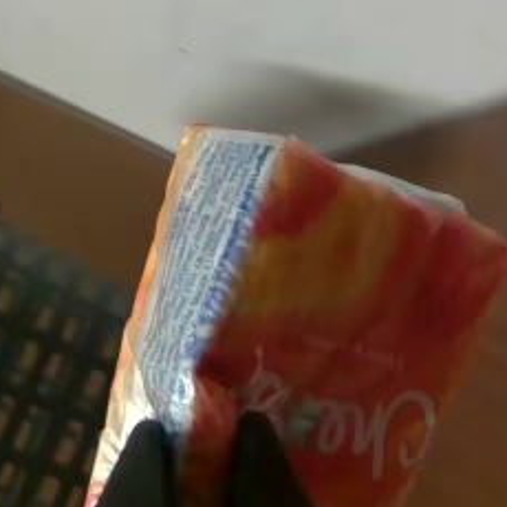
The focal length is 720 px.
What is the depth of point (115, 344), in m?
0.46
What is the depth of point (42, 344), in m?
0.44
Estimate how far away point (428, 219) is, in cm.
9.8
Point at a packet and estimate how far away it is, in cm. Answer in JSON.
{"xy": [320, 278], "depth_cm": 9.2}
